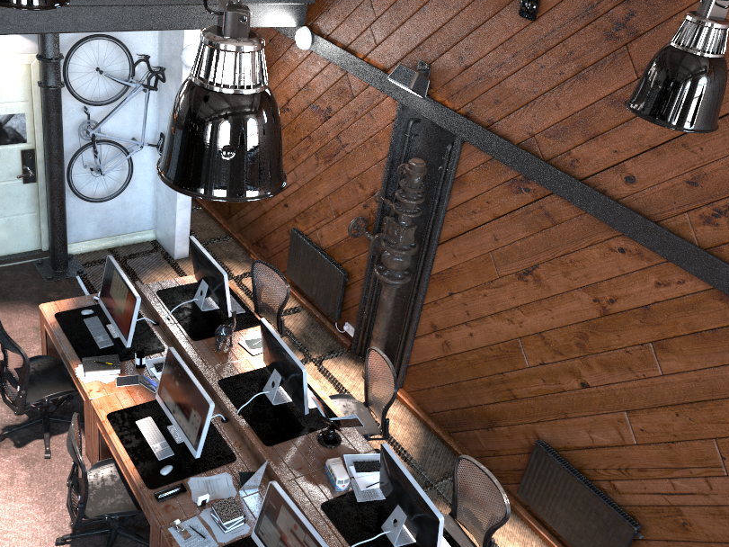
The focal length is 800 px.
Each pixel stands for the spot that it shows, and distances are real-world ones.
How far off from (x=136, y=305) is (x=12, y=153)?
3.06m

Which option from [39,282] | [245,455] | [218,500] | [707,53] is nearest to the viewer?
[707,53]

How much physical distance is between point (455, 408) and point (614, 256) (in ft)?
7.64

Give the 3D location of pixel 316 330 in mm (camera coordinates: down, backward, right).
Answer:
(617, -8579, -515)

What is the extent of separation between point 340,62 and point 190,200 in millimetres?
2569

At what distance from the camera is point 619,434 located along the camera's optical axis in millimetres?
5815

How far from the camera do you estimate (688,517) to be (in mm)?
5481

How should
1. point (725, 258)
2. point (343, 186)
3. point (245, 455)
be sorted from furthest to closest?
1. point (343, 186)
2. point (245, 455)
3. point (725, 258)

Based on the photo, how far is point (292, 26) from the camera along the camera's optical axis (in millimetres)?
7858

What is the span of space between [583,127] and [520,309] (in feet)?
5.06

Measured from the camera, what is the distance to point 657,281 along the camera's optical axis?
5.33 meters

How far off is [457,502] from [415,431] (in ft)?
5.20

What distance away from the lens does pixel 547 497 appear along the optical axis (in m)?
6.40

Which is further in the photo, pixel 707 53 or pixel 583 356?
pixel 583 356

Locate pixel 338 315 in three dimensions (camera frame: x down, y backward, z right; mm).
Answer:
(441, -8382, -275)

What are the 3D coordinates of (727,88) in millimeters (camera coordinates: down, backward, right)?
(-1071, -4718, 2108)

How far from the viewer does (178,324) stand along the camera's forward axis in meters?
7.02

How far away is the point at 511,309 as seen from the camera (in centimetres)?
644

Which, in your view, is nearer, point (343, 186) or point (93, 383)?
point (93, 383)

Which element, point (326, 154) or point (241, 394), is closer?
point (241, 394)

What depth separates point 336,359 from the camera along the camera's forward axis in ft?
26.9

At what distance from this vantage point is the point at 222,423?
6.05 m

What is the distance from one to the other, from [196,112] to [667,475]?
4467 mm
